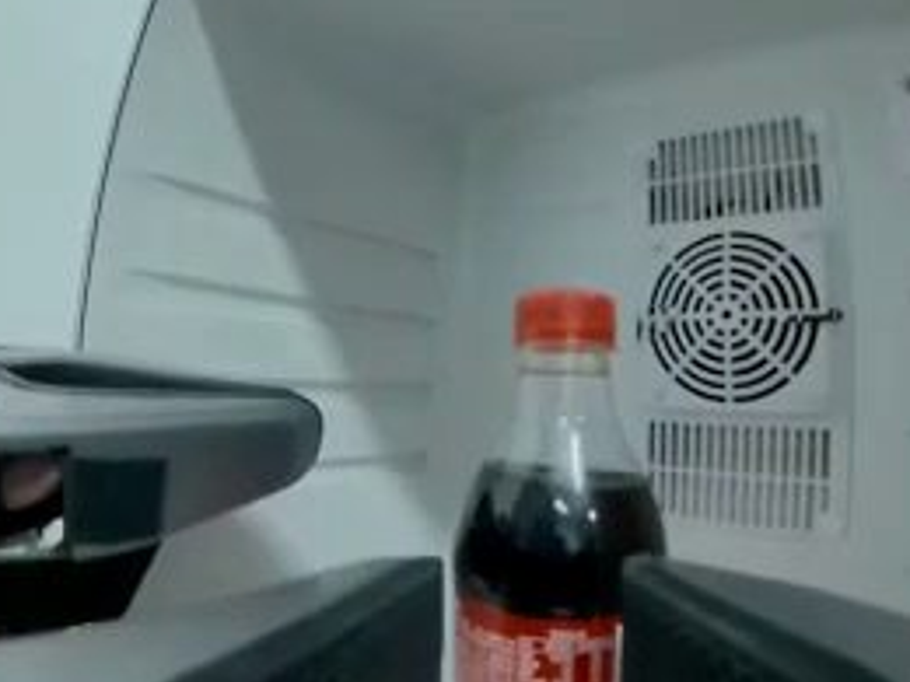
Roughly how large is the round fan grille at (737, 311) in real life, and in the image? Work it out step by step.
Real size ~ 8.2 cm
Edge pixels: (672, 377), (793, 256)
Size in pixels = sqrt((793 - 672)**2 + (377 - 256)**2) = 171 px
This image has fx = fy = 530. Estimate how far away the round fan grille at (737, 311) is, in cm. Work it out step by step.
Depth = focal length * real size / size in pixels = 530 * 8.2 / 171 = 25.4 cm
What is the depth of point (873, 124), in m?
0.213
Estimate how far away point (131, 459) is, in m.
0.100
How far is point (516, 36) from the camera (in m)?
0.257
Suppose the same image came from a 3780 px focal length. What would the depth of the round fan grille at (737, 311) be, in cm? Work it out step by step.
Depth = focal length * real size / size in pixels = 3780 * 8.2 / 171 = 181.3 cm
